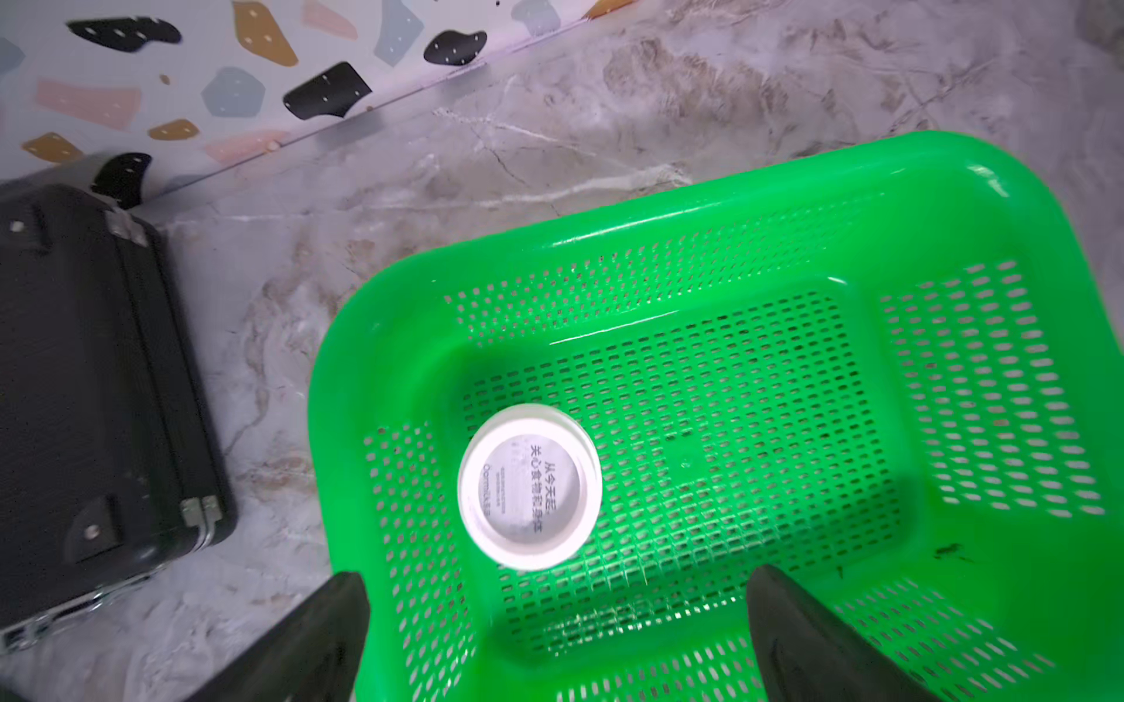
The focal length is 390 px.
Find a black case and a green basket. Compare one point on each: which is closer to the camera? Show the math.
Black case: pixel (115, 491), depth ~ 19.8 cm
Green basket: pixel (821, 342), depth ~ 27.3 cm
Depths: 19.8 < 27.3
Answer: black case
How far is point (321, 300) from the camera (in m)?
0.270
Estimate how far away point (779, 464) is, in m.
0.263
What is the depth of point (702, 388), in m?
0.266
